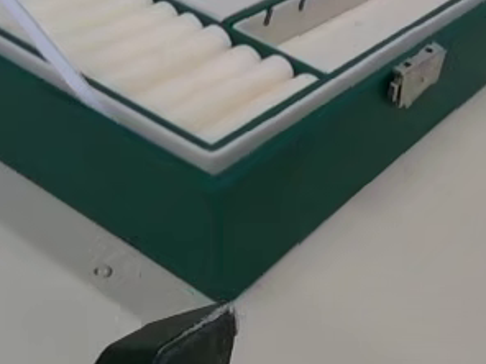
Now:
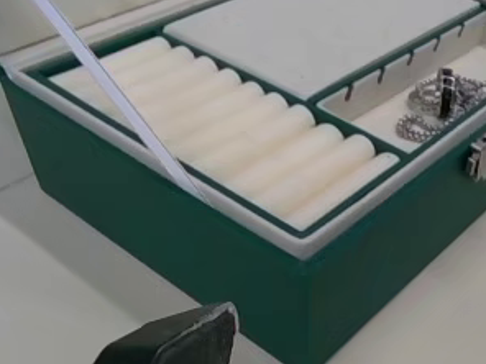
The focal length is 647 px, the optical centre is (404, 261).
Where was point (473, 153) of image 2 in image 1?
[395, 77]
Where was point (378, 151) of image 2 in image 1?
[296, 72]
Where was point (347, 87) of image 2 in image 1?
[265, 11]
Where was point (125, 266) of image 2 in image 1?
[31, 196]
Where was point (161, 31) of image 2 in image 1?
out of view
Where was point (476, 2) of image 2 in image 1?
out of view
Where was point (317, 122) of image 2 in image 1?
[234, 43]
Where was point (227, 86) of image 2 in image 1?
[137, 4]
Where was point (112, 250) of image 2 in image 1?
[16, 179]
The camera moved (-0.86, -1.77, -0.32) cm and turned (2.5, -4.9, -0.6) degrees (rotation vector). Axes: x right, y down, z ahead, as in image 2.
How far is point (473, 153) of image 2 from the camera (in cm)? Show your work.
Same point in image 1: (395, 77)
Lens distortion: small
Corrected for the turn = (395, 77) rotated by (-2.5, 4.9, 0.6) degrees = (452, 107)
Shift in y = 107 - 153 = -46 px
Pixels from centre = 107 - 261 = -154 px
Depth = (focal length * move down - pixels from centre * move ahead) / shift = (647 * (-1.77) - (-154) * (-0.32)) / (-46) = (-1145.19 - 49.28) / (-46) = -1194.47 / (-46) = 26.0 cm
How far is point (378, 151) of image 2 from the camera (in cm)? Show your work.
Same point in image 1: (296, 72)
Lens distortion: small
Corrected for the turn = (296, 72) rotated by (-2.5, 4.9, 0.6) degrees = (355, 103)
Shift in y = 103 - 151 = -48 px
Pixels from centre = 103 - 261 = -158 px
Depth = (focal length * move down - pixels from centre * move ahead) / shift = (647 * (-1.77) - (-158) * (-0.32)) / (-48) = (-1145.19 - 50.56) / (-48) = -1195.75 / (-48) = 24.9 cm
